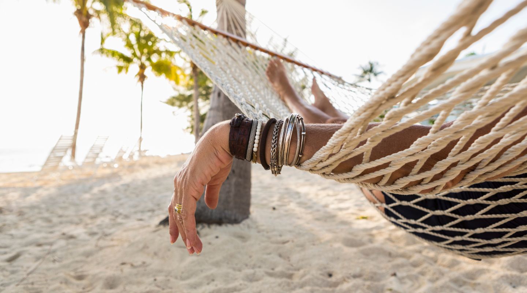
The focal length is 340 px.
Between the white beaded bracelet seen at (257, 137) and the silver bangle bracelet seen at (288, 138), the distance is 51 millimetres.
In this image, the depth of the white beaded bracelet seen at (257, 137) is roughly 479 millimetres.
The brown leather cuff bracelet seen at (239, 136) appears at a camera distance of 479 millimetres.
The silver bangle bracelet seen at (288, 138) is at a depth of 451 millimetres.
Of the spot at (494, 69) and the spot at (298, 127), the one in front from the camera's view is the spot at (494, 69).
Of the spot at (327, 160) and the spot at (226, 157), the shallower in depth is the spot at (327, 160).
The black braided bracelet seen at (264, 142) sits 476 millimetres from the camera.
